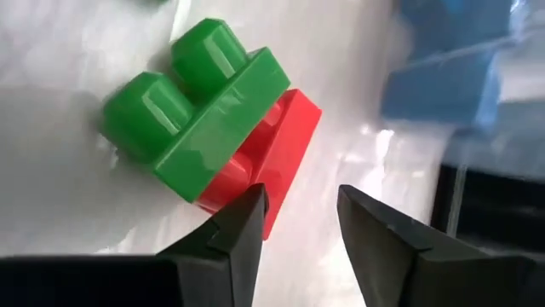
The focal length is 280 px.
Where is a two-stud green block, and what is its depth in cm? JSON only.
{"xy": [180, 130], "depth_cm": 9.0}
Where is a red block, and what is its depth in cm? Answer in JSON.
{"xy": [266, 160], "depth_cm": 11.6}
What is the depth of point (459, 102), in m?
0.17
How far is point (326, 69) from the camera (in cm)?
15.7
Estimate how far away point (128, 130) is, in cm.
8.7
